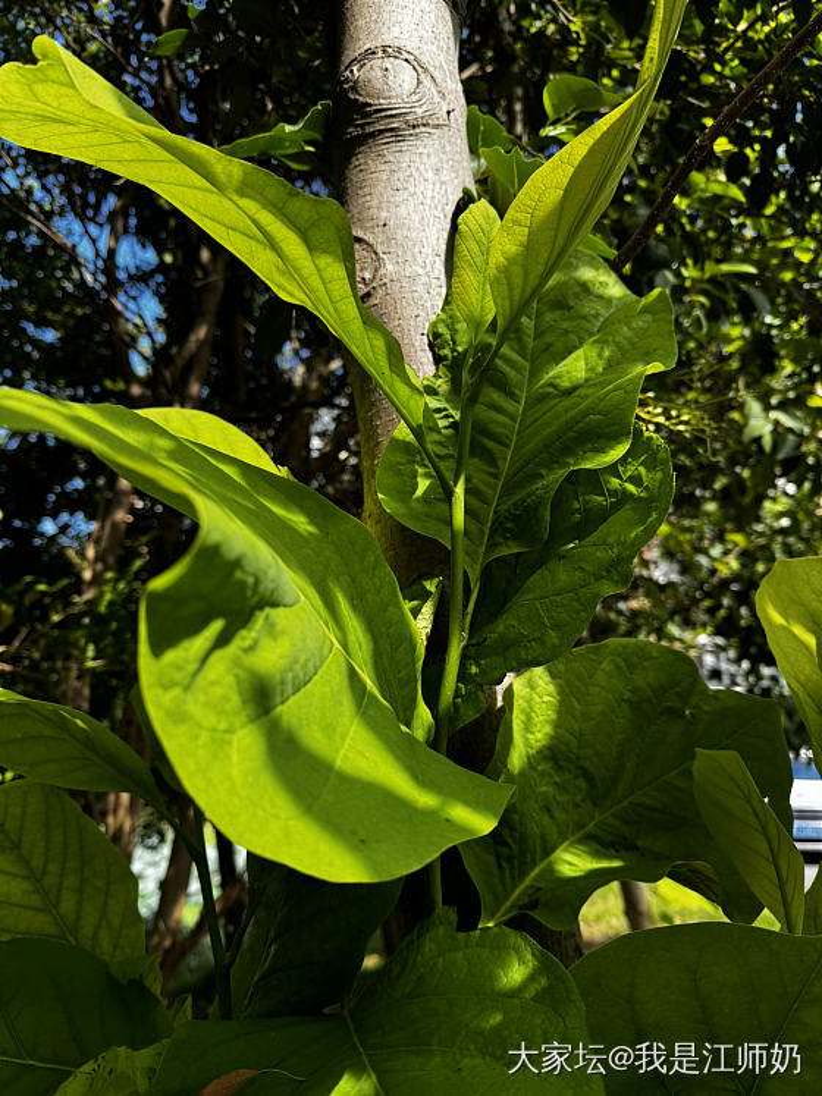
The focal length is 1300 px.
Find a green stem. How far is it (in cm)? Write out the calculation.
Pixel: (454, 622)
Endpoints: (436, 908), (467, 407)
Apparent size = sqrt((467 - 436)^2 + (908 - 407)^2) = 502 px
Actual size: about 27.7 cm
Depth = focal length * actual size / apparent size = 1300 * 27.7 / 502 = 71.7 cm
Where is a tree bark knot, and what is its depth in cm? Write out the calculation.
Pixel: (389, 96)
Endpoints: (339, 90), (446, 103)
Apparent size = sqrt((446 - 339)^2 + (103 - 90)^2) = 108 px
Actual size: about 7.5 cm
Depth = focal length * actual size / apparent size = 1300 * 7.5 / 108 = 90.3 cm
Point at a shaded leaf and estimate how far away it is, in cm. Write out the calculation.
Pixel: (615, 781)
Endpoints: (477, 883), (739, 693)
Apparent size = sqrt((739 - 477)^2 + (883 - 693)^2) = 324 px
Actual size: about 17.9 cm
Depth = focal length * actual size / apparent size = 1300 * 17.9 / 324 = 71.8 cm
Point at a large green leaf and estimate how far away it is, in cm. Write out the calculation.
Pixel: (536, 414)
Endpoints: (427, 534), (656, 291)
Apparent size = sqrt((656 - 427)^2 + (534 - 291)^2) = 334 px
Actual size: about 19.8 cm
Depth = focal length * actual size / apparent size = 1300 * 19.8 / 334 = 77.1 cm
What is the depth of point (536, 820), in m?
0.719
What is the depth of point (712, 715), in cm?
72.0
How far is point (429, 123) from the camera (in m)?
0.905
